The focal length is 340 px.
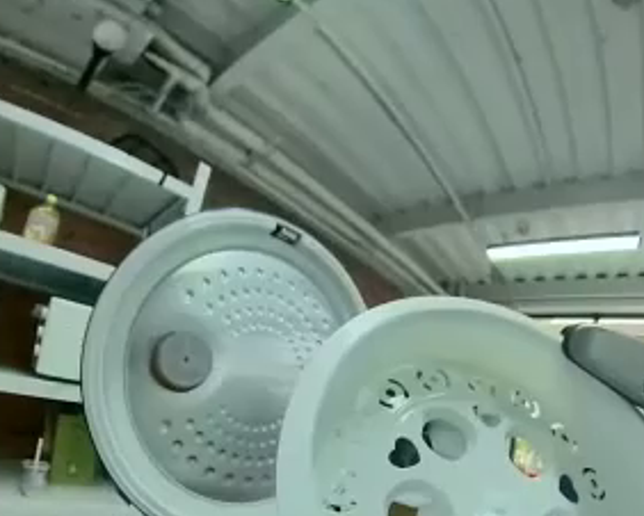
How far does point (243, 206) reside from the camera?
238.4 cm

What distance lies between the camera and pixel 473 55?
5.542 ft

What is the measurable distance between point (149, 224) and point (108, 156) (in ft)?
1.870

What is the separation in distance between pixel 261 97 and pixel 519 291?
355.4 centimetres

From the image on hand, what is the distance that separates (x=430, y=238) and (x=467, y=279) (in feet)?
3.915

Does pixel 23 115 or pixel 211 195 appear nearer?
pixel 23 115

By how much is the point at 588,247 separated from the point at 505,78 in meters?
1.468

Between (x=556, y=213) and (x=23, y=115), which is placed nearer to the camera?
(x=23, y=115)

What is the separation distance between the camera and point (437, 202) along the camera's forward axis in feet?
9.762

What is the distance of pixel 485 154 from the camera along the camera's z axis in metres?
2.324

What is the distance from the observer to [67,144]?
1.065m

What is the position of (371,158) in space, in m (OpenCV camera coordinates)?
(0.360, -0.743, 2.630)

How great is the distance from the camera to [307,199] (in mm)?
2503

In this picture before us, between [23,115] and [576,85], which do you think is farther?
[576,85]

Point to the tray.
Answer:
(526, 439)

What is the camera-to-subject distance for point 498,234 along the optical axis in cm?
319.2

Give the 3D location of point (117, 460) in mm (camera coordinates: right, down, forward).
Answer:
(-127, 117, 166)

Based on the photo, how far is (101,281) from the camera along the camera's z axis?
109.2 cm
